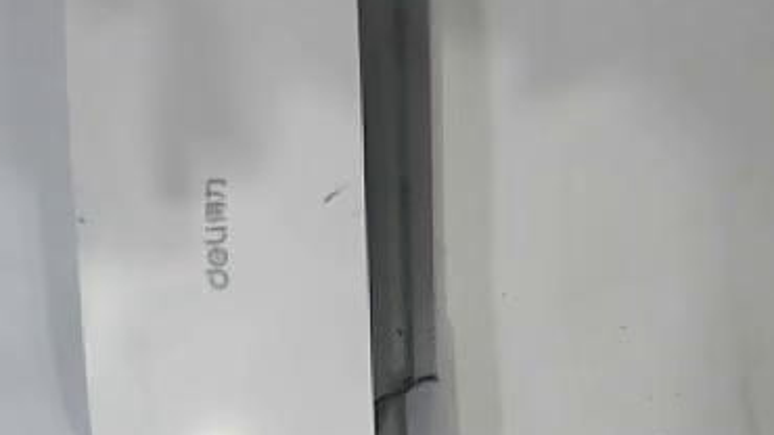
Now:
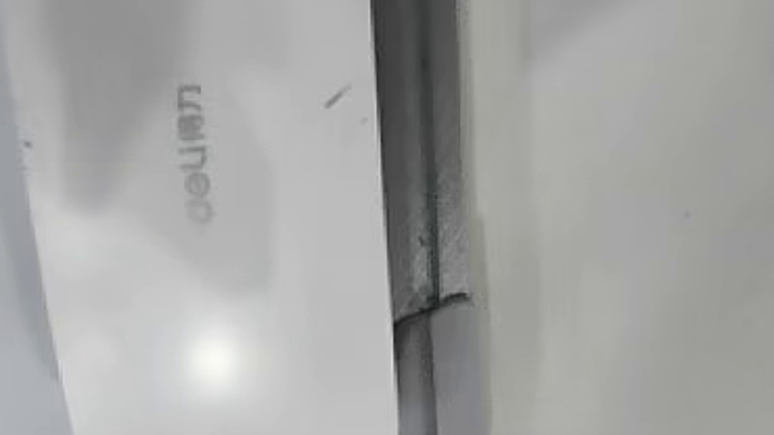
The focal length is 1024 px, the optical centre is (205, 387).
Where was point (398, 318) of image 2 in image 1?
[378, 396]
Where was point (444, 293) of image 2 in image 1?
[418, 375]
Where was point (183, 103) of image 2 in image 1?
[210, 192]
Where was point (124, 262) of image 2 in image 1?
[152, 320]
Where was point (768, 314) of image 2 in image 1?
[695, 415]
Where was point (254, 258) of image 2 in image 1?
[260, 321]
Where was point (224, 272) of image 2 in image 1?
[235, 332]
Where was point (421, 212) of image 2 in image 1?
[400, 306]
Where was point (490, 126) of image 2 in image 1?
[459, 245]
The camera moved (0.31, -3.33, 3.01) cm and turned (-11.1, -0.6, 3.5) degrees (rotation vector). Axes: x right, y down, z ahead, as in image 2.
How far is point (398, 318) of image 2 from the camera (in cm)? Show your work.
Same point in image 1: (378, 396)
Lens distortion: small
With the camera's turn undone = (378, 396) rotated by (11.1, 0.6, -3.5) degrees = (386, 184)
Disparity in y = 184 − 318 = -134 px
Pixels from centre = 184 − 387 = -203 px
Depth = (focal length × move down − pixels from centre × move ahead) / disparity = (1024 × (-3.33) − (-203) × 3.01) / (-134) = (-3409.92 − (-611.03)) / (-134) = -2798.89 / (-134) = 20.9 cm
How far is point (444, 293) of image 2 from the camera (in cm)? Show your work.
Same point in image 1: (418, 375)
Lens distortion: small
With the camera's turn undone = (418, 375) rotated by (11.1, 0.6, -3.5) degrees = (427, 160)
Disparity in y = 160 − 293 = -133 px
Pixels from centre = 160 − 387 = -227 px
Depth = (focal length × move down − pixels from centre × move ahead) / disparity = (1024 × (-3.33) − (-227) × 3.01) / (-133) = (-3409.92 − (-683.27)) / (-133) = -2726.65 / (-133) = 20.5 cm
